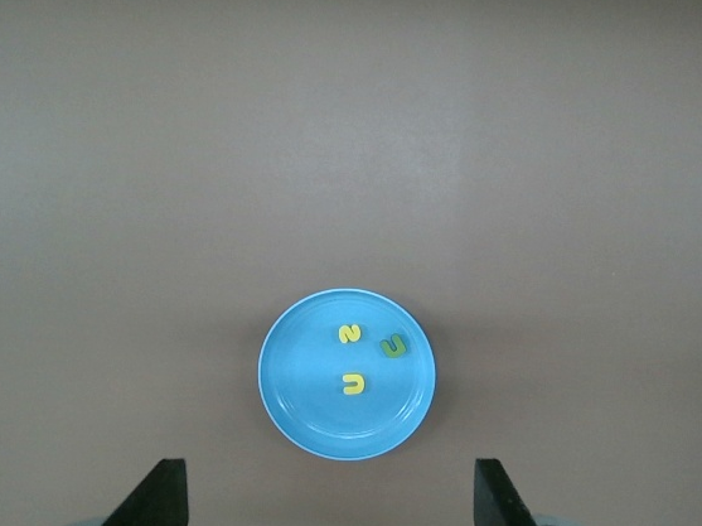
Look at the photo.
> Based on this photo, what's the distance between the point at (145, 121) and the point at (431, 38)? Give it in m. Use a full sentence.
Measured point to point, the point at (145, 121) and the point at (431, 38) are 0.327 m apart.
> the depth at the point at (387, 455)? Give it in m. Use a full sentence.
The camera sees the point at (387, 455) at a depth of 0.569 m.
> Looking at this photo, what's the depth of the point at (287, 341)? Give it in m. Use a full sentence.
Looking through the camera, the point at (287, 341) is about 0.553 m away.
> Tell me the distance between the point at (643, 445) and the point at (333, 59). Give it in m. Use a full sentence.
Measured point to point, the point at (643, 445) and the point at (333, 59) are 0.566 m apart.
> dist the point at (387, 455) to the point at (417, 88)? Give it in m. Use a full sentence.
distance from the point at (387, 455) to the point at (417, 88) is roughly 0.420 m
> Camera distance of the point at (333, 59)? Give it in m. Use a full sentence.
From where the picture was taken, the point at (333, 59) is about 0.538 m away.
